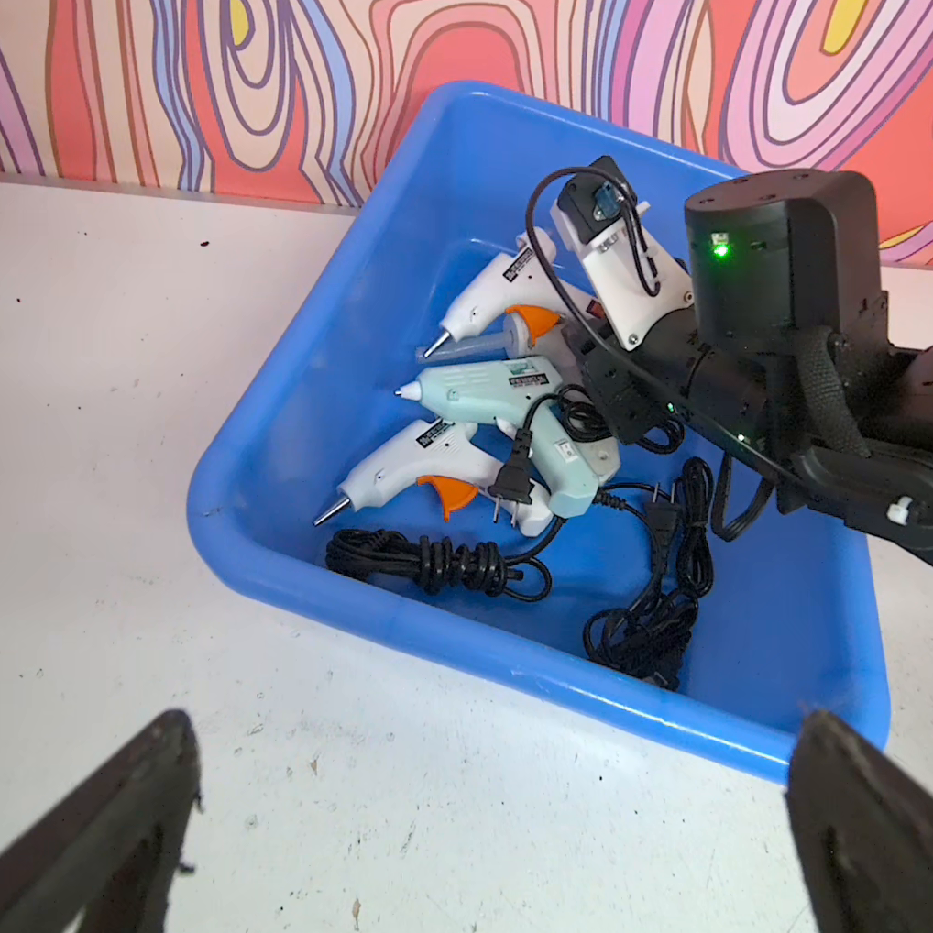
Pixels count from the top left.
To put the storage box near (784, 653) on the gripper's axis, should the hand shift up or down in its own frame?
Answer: down
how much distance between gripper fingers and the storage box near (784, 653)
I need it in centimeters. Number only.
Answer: 26.7
